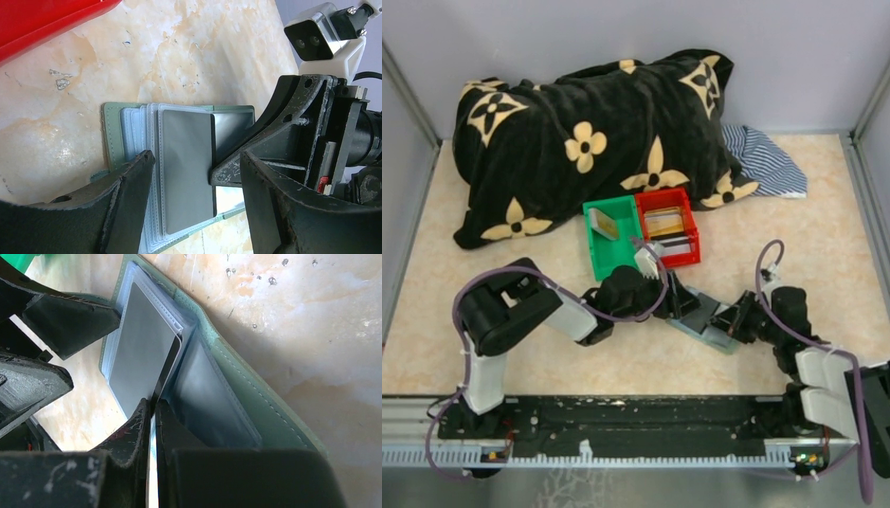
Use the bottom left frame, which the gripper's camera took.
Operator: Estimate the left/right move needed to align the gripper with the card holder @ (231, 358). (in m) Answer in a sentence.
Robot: The left/right gap between the gripper fingers and the card holder @ (231, 358) measures 0.033 metres right.
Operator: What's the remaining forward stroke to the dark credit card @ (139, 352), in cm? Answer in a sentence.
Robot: Measured along the approach axis, the fingertips are short of the dark credit card @ (139, 352) by 2.5 centimetres.
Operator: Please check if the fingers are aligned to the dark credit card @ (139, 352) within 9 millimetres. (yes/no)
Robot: no
